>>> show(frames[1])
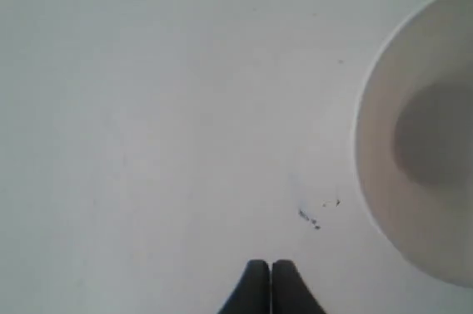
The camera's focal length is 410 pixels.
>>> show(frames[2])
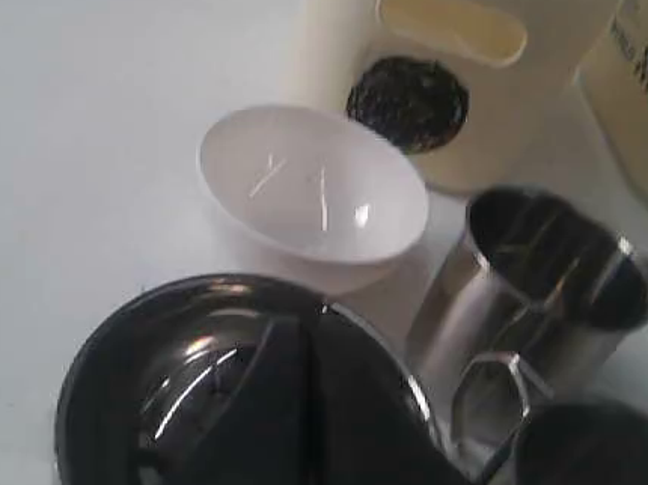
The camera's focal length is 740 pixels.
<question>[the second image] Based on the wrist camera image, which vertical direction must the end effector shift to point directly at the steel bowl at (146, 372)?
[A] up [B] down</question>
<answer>B</answer>
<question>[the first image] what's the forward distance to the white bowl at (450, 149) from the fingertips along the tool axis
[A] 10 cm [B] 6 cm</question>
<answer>A</answer>
